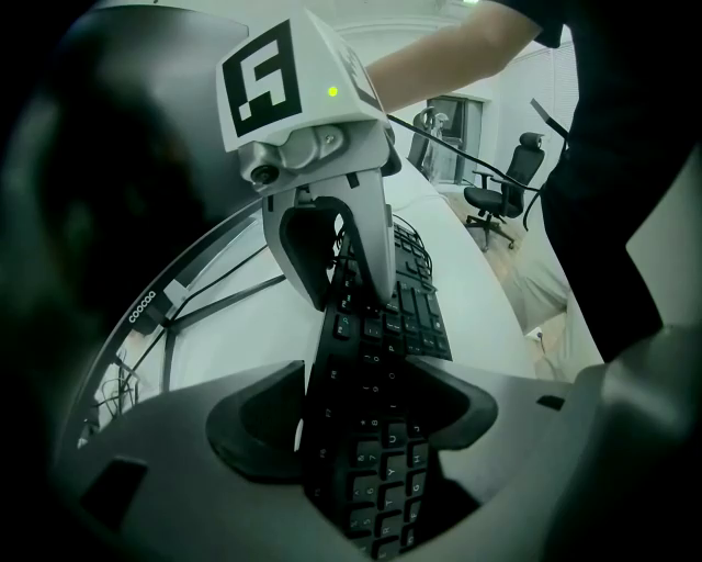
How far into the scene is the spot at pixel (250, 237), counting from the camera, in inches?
16.6 in
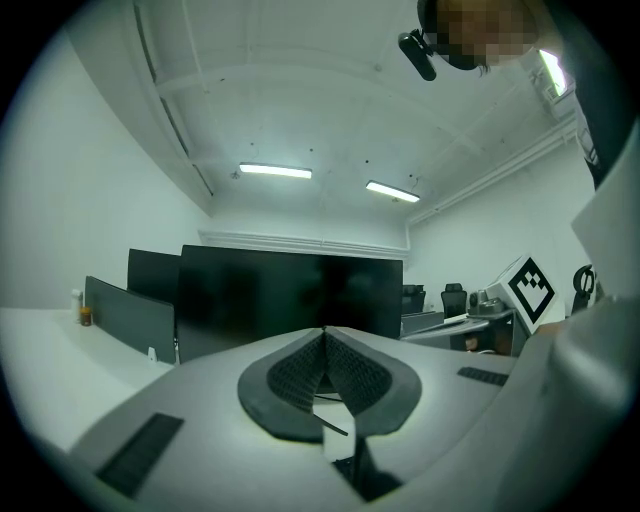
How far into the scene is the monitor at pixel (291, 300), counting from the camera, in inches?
13.4 in
